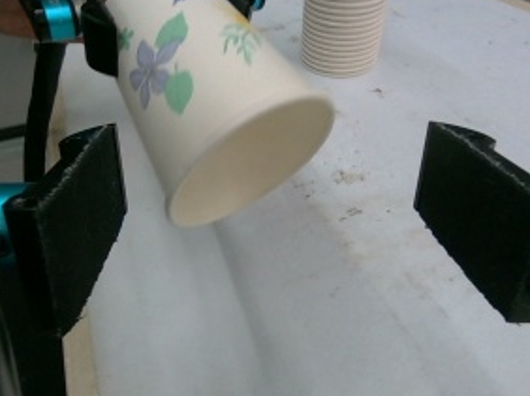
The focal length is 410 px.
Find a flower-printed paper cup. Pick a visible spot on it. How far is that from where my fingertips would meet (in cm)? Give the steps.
Where the fingertips would meet: pixel (270, 194), depth ≈ 11.2 cm
Flower-printed paper cup: pixel (232, 117), depth ≈ 11.2 cm
Forward = object depth - fingertip depth = 11.2 - 11.2 = 0.0 cm
Right of the fingertips ≈ -1.1 cm
Down from the fingertips ≈ -2.1 cm
Distance = sqrt(forward^2 + right^2 + down^2) = sqrt(0.0^2 + (-1.1)^2 + (-2.1)^2) = 2.4 cm
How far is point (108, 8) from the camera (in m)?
0.15
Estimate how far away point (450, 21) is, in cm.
44.4
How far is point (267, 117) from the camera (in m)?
0.12
